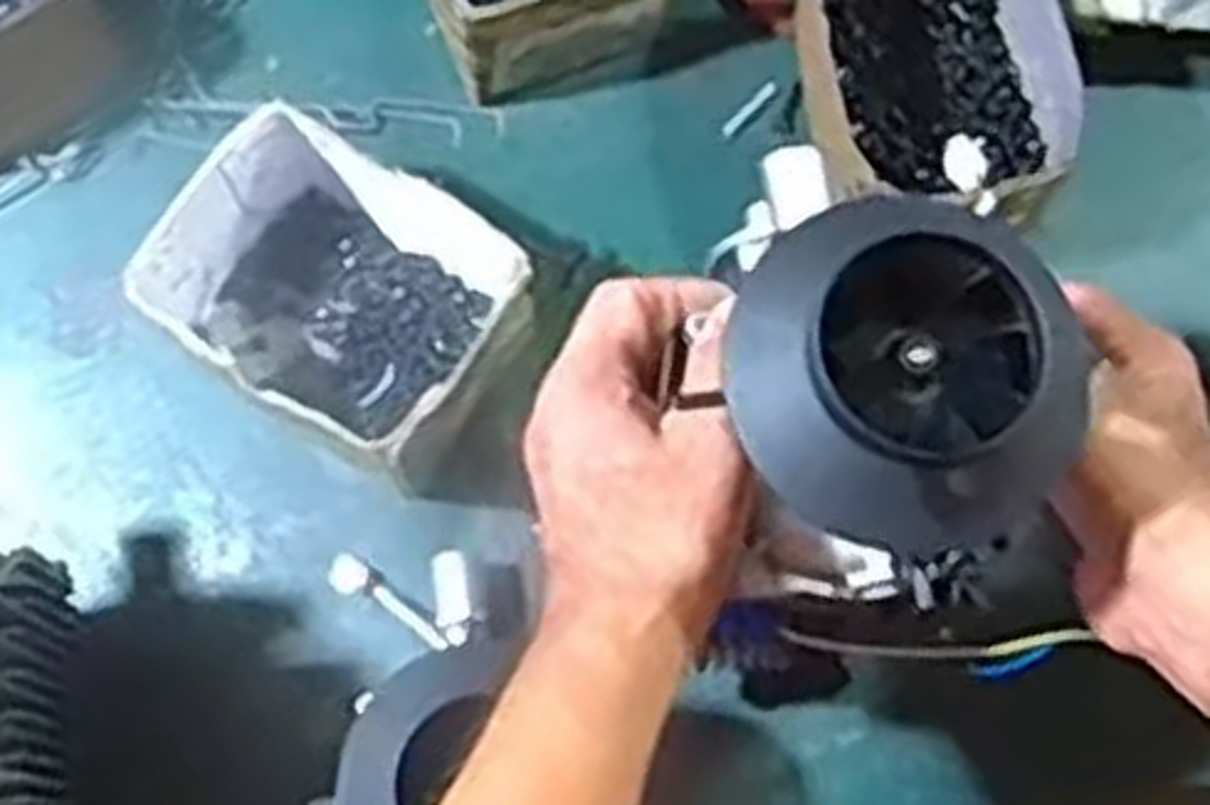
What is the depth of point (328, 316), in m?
0.756
